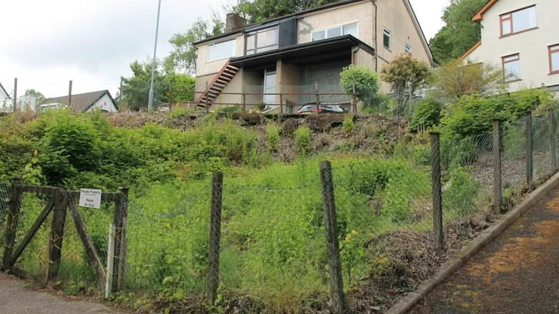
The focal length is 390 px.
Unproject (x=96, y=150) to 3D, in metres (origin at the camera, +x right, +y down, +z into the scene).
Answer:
(-5.12, -0.18, 10.98)

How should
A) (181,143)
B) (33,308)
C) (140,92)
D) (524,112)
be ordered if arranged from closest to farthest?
(33,308) → (524,112) → (181,143) → (140,92)

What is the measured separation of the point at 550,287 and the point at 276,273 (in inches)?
114

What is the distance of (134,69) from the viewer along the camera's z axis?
4322 cm

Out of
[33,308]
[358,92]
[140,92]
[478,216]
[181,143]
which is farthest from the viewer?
[140,92]

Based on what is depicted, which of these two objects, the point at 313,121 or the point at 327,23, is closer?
the point at 313,121

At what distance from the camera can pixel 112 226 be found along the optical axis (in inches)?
186

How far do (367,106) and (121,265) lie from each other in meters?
15.6

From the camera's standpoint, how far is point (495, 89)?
1529 cm

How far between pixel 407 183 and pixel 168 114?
13765 mm

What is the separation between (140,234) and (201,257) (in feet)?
3.73

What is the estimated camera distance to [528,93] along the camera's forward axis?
11.4 meters

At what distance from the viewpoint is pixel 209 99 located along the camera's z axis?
23.4 metres

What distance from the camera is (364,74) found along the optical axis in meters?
18.6

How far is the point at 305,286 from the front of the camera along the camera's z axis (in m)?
3.75

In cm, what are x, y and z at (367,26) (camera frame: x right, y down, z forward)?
(518, -767, 2311)

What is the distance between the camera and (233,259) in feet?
14.7

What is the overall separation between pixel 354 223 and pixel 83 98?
4605 centimetres

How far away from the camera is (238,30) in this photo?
2766 centimetres

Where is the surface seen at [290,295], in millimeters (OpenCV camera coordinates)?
(99, 1279, 3637)

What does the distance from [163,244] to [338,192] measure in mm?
2313

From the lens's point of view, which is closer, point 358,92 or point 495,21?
point 358,92

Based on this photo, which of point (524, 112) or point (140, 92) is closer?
point (524, 112)
